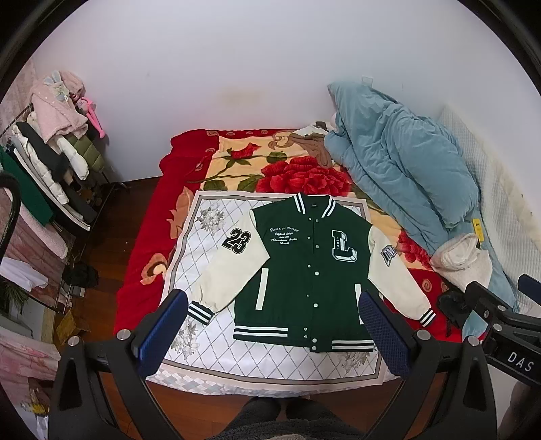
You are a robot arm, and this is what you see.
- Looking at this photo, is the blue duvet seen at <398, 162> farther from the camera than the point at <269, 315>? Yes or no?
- Yes
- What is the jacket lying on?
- The jacket is lying on a pale quilted mat with a patterned border.
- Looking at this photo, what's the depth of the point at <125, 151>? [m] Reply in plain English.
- The photo places the point at <125, 151> at a depth of 1.441 m.
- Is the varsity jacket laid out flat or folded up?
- Laid out flat
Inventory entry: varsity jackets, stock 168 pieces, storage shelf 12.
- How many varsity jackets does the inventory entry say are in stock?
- The entry says there are 168 pieces in stock.
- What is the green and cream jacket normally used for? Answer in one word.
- Wearing
